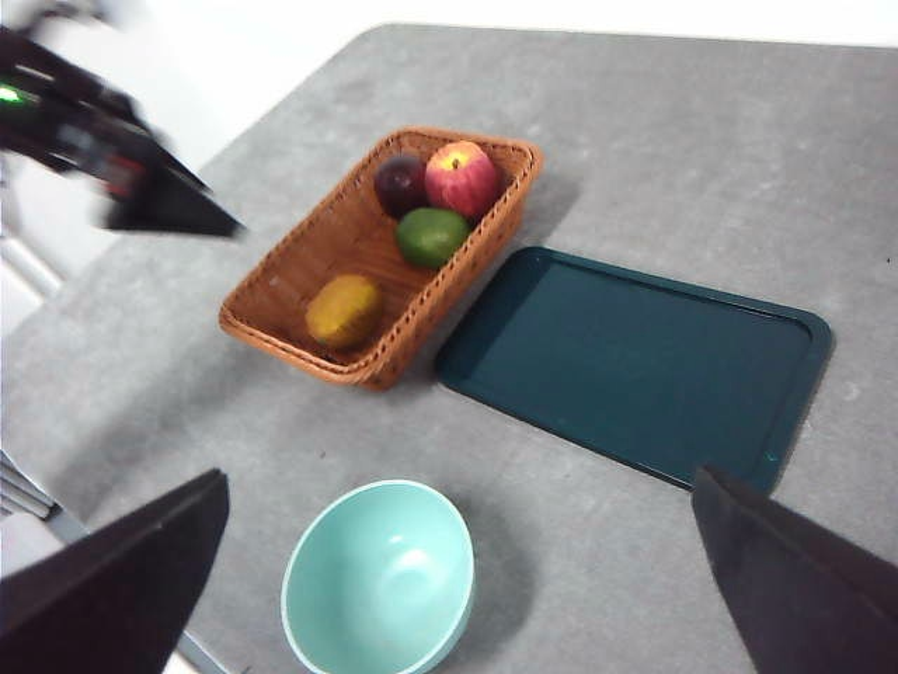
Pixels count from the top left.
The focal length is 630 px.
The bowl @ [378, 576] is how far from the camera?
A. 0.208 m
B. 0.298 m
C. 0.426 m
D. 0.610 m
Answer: C.
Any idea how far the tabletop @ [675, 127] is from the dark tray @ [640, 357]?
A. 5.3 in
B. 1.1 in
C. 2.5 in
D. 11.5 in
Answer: D.
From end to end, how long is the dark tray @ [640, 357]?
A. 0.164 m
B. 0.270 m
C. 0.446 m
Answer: B.
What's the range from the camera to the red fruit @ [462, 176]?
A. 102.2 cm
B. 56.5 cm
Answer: B.
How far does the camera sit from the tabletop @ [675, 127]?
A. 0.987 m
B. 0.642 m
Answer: B.
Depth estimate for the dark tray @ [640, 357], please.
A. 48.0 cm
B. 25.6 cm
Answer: A.
